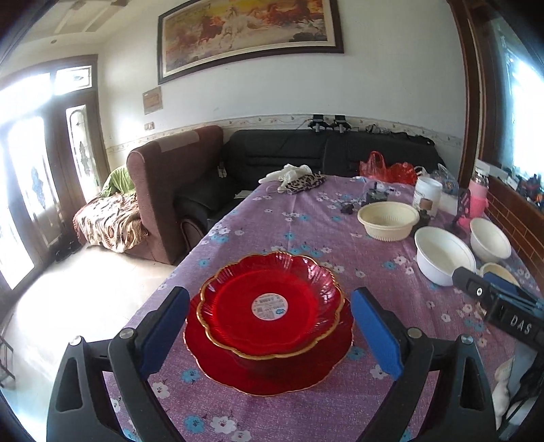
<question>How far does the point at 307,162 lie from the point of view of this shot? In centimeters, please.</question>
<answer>151.9 cm.</answer>
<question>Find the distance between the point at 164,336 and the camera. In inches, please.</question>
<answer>3.0 in.</answer>
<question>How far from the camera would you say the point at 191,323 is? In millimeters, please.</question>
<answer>218 mm.</answer>
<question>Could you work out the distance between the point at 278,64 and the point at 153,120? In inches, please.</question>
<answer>60.9 in.</answer>
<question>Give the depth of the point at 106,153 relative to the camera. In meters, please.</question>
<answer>2.271 m.</answer>
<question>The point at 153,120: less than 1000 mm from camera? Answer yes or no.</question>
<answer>No.</answer>
